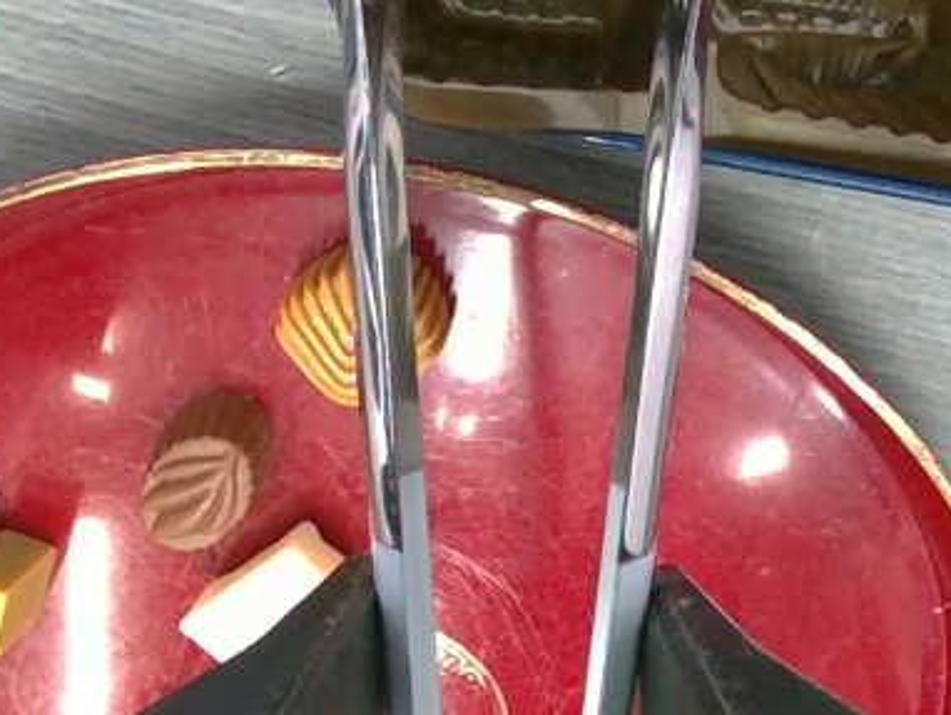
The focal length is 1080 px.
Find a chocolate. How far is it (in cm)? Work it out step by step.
Pixel: (210, 467)
Edge pixels: (168, 546), (243, 395)
Size in the image = √((243 - 168)² + (546 - 395)²) = 169 px
Actual size ≈ 3.7 cm
Distance = focal length × actual size / size in the image = 1080 × 3.7 / 169 = 23.6 cm
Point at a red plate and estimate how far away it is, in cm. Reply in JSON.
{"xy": [18, 337], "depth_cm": 22.3}
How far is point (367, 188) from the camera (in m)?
0.11
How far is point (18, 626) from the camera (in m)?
0.25
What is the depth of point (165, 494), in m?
0.22
